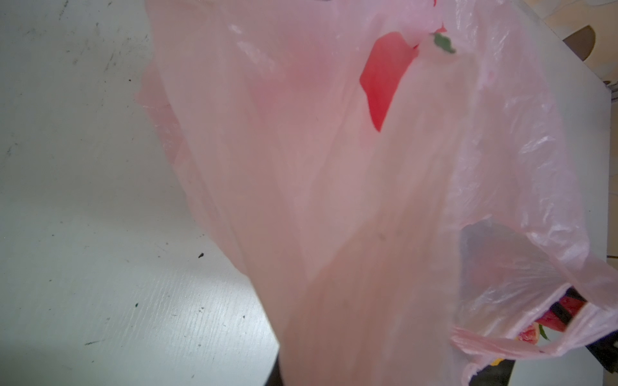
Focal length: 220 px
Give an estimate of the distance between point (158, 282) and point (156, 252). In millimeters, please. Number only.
24

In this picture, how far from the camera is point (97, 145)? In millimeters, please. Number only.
178

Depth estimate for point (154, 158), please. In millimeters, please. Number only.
192

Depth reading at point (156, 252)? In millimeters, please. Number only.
187

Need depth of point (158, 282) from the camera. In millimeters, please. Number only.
186

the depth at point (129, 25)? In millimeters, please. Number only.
192

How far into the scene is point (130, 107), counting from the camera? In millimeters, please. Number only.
188

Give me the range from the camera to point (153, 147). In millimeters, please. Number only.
192

